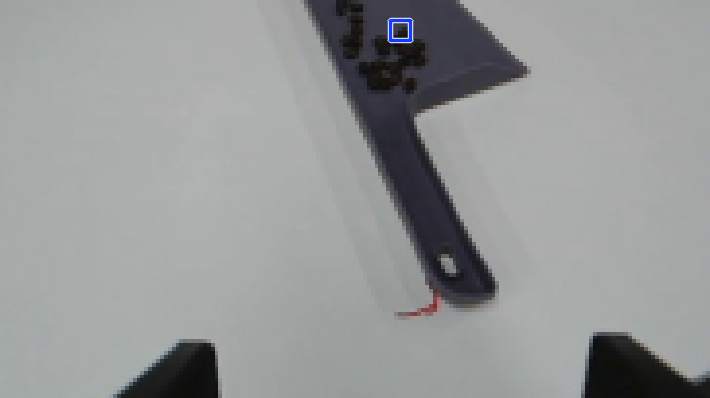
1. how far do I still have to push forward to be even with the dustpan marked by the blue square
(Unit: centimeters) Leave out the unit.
38.2
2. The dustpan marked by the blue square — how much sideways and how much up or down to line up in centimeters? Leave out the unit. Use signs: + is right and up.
(+0.8, +1.0)
